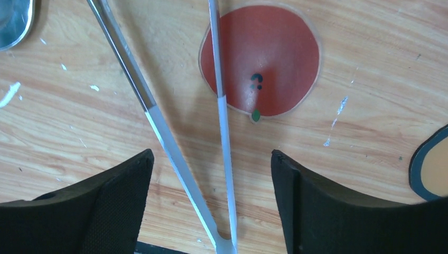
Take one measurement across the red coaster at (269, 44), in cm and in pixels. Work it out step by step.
Actual size ≈ 7.1 cm
Edge pixels: (222, 65), (320, 58)
Size in pixels = √((320 − 222)² + (65 − 58)²) = 98 px
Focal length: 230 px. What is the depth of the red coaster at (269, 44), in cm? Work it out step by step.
Distance from the camera = focal length × actual size / size in pixels = 230 × 7.1 / 98 = 16.7 cm
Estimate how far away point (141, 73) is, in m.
0.17
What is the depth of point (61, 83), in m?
0.17
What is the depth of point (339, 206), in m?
0.06
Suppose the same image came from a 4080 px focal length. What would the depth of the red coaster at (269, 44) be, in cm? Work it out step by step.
Distance from the camera = focal length × actual size / size in pixels = 4080 × 7.1 / 98 = 295.6 cm
